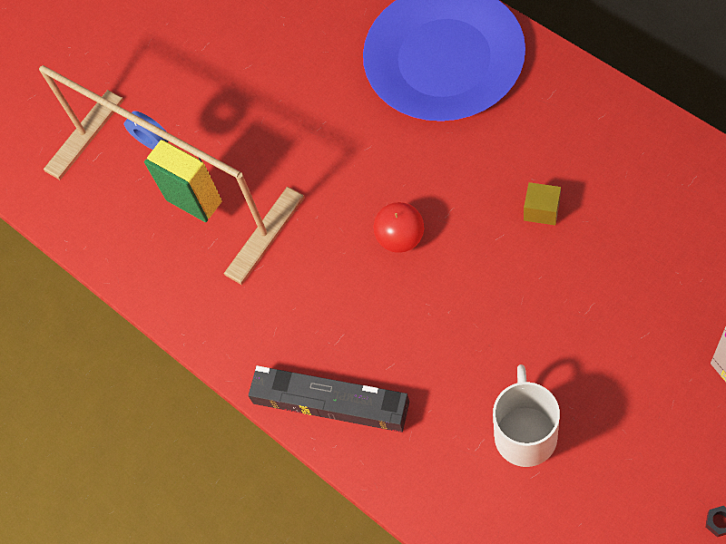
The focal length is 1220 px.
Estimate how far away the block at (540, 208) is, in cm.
174.8
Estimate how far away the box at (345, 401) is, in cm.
162.9
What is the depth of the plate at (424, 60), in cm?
181.1
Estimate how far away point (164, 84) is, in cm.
188.8
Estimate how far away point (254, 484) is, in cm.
245.0
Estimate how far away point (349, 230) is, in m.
1.747
